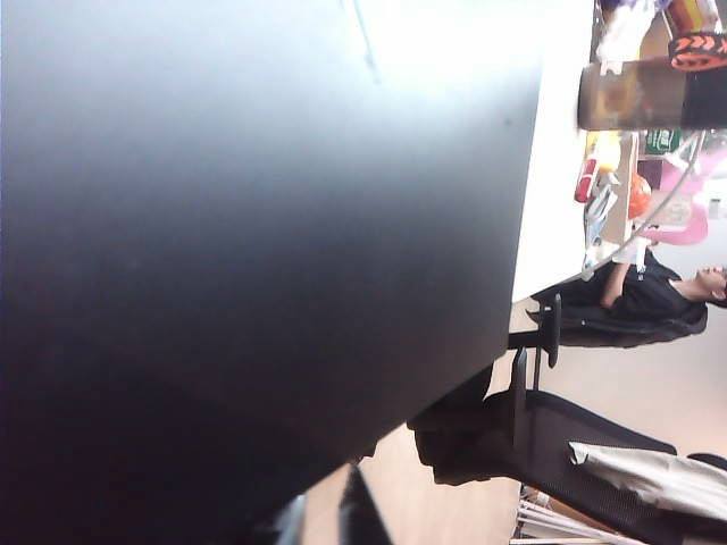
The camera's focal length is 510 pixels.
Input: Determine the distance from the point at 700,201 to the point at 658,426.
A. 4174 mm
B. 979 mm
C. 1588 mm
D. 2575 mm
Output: D.
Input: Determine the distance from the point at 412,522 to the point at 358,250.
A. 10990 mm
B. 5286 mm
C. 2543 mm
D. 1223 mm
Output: C.
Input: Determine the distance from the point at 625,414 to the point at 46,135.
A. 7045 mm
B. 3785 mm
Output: B.
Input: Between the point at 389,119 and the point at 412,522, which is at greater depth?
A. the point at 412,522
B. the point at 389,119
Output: A.
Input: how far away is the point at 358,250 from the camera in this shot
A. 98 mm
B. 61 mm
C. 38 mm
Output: A.
